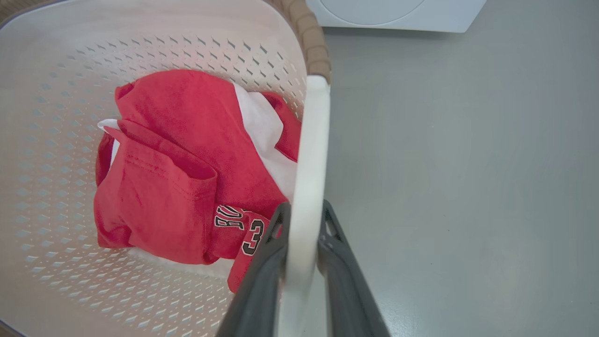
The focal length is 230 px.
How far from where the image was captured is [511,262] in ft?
0.66

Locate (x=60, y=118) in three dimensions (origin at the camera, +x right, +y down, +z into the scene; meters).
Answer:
(-0.212, -0.045, 0.199)

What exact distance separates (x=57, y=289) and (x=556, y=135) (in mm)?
452

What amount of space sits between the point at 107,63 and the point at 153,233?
0.472ft

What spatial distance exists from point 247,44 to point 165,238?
0.15 meters

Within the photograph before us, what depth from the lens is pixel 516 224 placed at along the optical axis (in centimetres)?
20.3

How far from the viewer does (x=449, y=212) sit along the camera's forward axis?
0.22 metres

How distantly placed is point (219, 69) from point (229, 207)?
105mm

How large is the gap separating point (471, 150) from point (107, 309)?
0.34m

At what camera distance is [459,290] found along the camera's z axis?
20.9 centimetres

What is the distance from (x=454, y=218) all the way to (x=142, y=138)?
0.28 m

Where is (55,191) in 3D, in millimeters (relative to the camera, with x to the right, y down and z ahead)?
(-228, 21, 210)

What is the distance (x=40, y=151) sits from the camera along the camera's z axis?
0.19 meters

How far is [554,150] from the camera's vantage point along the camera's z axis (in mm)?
204

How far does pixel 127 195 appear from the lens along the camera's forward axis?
0.18 meters

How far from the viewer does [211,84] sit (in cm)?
17.8

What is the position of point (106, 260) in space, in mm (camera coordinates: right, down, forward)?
(-176, 84, 209)

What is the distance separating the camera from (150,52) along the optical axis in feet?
0.55
